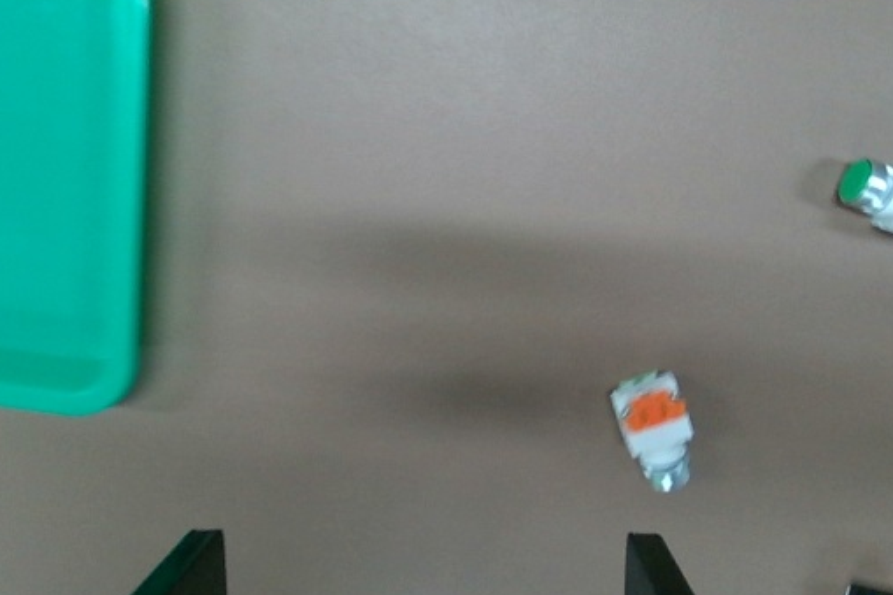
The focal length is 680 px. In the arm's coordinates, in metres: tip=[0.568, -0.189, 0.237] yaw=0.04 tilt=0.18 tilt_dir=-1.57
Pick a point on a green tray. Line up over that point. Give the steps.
Green tray: pixel (11, 158)
Spot straight below the gripper: (454, 285)
Offset right in the picture ≈ -0.246 m
Offset up in the picture ≈ 0.080 m
Picture right, in the arm's axes = (cos(yaw), sin(yaw)) = (cos(0.04), sin(0.04)) = (0.999, 0.040)
Picture up, in the arm's axes = (-sin(yaw), cos(yaw)) = (-0.040, 0.999)
Move = offset right · picture right + offset up · picture up = -0.246 · (0.999, 0.040) + 0.080 · (-0.040, 0.999) = (-0.249, 0.070) m
Goal = tip + move = (0.568, -0.189) + (-0.249, 0.070) = (0.319, -0.119) m
Distance to move = √((-0.249)² + 0.070²) = 0.259 m
Lined up already (within 0.02 m)? 0.259 ≥ 0.02, so no
